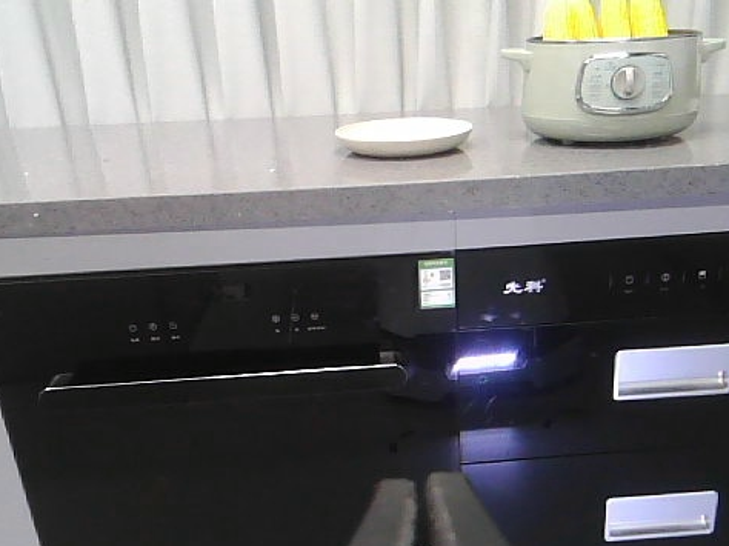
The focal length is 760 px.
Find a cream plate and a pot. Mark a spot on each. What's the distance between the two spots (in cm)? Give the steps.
Cream plate: pixel (420, 145), depth ≈ 100.1 cm
Pot: pixel (600, 88), depth ≈ 97.5 cm
Difference across the image ≈ 23.8 cm
Depth difference = 100.1 − 97.5 = 2.6 cm
Straight-line distance = √(difference across the image² + depth difference²) = √(23.8² + 2.6²) = 23.9 cm
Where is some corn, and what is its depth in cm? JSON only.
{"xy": [560, 23], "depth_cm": 108.7}
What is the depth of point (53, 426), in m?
0.985
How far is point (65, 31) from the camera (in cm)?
139.9
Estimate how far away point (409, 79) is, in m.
1.465
